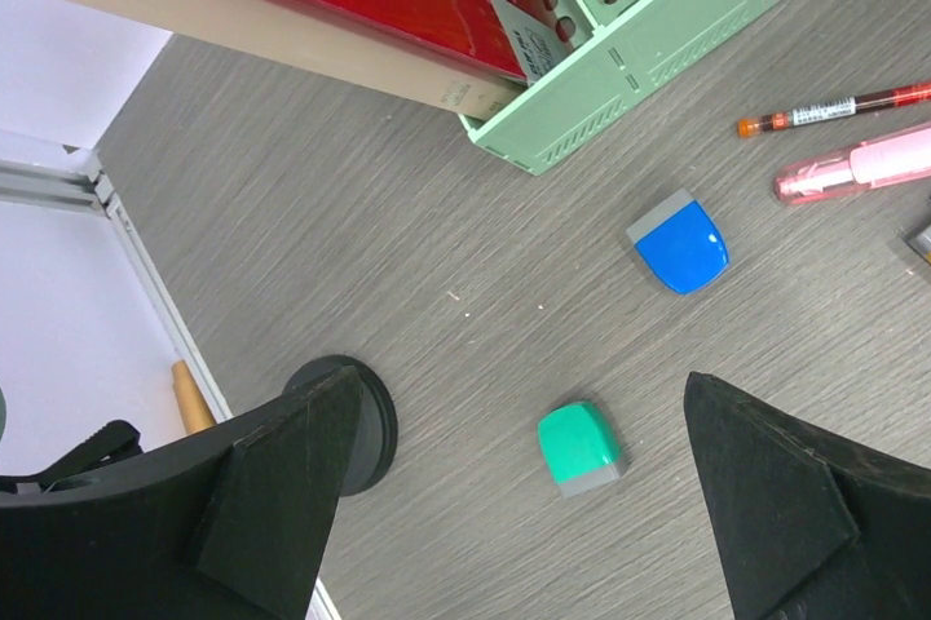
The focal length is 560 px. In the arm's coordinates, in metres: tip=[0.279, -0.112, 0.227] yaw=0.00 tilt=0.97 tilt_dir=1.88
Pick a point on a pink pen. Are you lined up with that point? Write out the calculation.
Pink pen: pixel (912, 154)
Where the gripper would land, going straight down: (662, 351)
Offset right in the picture ≈ 0.129 m
Offset up in the picture ≈ 0.101 m
Picture right, in the arm's axes = (cos(yaw), sin(yaw)) = (cos(0.00), sin(0.00)) = (1.000, 0.000)
Picture up, in the arm's axes = (-sin(yaw), cos(yaw)) = (0.000, 1.000)
Move = offset right × picture right + offset up × picture up = 0.129 × (1.000, 0.000) + 0.101 × (0.000, 1.000) = (0.129, 0.101) m
Goal = tip + move = (0.279, -0.112) + (0.129, 0.101) = (0.408, -0.011) m
Length of the move = √(0.129² + 0.101²) = 0.164 m
Lined up (within 0.02 m)? 0.164 ≥ 0.02, so no
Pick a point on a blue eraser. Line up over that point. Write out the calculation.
Blue eraser: pixel (676, 238)
Where the gripper would land, going straight down: (662, 351)
Offset right in the picture ≈ 0.014 m
Offset up in the picture ≈ 0.065 m
Picture right, in the arm's axes = (cos(yaw), sin(yaw)) = (cos(0.00), sin(0.00)) = (1.000, 0.000)
Picture up, in the arm's axes = (-sin(yaw), cos(yaw)) = (0.000, 1.000)
Move = offset right × picture right + offset up × picture up = 0.014 × (1.000, 0.000) + 0.065 × (0.000, 1.000) = (0.014, 0.065) m
Goal = tip + move = (0.279, -0.112) + (0.014, 0.065) = (0.293, -0.047) m
Length of the move = √(0.014² + 0.065²) = 0.066 m
Lined up before the move (within 0.02 m)? 0.066 ≥ 0.02, so no
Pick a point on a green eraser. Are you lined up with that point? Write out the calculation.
Green eraser: pixel (581, 451)
Where the gripper would land, going straight down: (662, 351)
Offset right in the picture ≈ -0.045 m
Offset up in the picture ≈ -0.061 m
Picture right, in the arm's axes = (cos(yaw), sin(yaw)) = (cos(0.00), sin(0.00)) = (1.000, 0.000)
Picture up, in the arm's axes = (-sin(yaw), cos(yaw)) = (0.000, 1.000)
Move = offset right × picture right + offset up × picture up = -0.045 × (1.000, 0.000) + (-0.061) × (0.000, 1.000) = (-0.045, -0.061) m
Goal = tip + move = (0.279, -0.112) + (-0.045, -0.061) = (0.234, -0.173) m
Length of the move = √((-0.045)² + (-0.061)²) = 0.076 m
Lined up (within 0.02 m)? 0.076 ≥ 0.02, so no
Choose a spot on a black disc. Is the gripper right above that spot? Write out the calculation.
Black disc: pixel (375, 435)
Where the gripper would land, going straight down: (662, 351)
Offset right in the picture ≈ -0.207 m
Offset up in the picture ≈ -0.065 m
Picture right, in the arm's axes = (cos(yaw), sin(yaw)) = (cos(0.00), sin(0.00)) = (1.000, 0.000)
Picture up, in the arm's axes = (-sin(yaw), cos(yaw)) = (0.000, 1.000)
Move = offset right × picture right + offset up × picture up = -0.207 × (1.000, 0.000) + (-0.065) × (0.000, 1.000) = (-0.207, -0.065) m
Goal = tip + move = (0.279, -0.112) + (-0.207, -0.065) = (0.072, -0.177) m
Length of the move = √((-0.207)² + (-0.065)²) = 0.217 m
Lined up (within 0.02 m)? 0.217 ≥ 0.02, so no
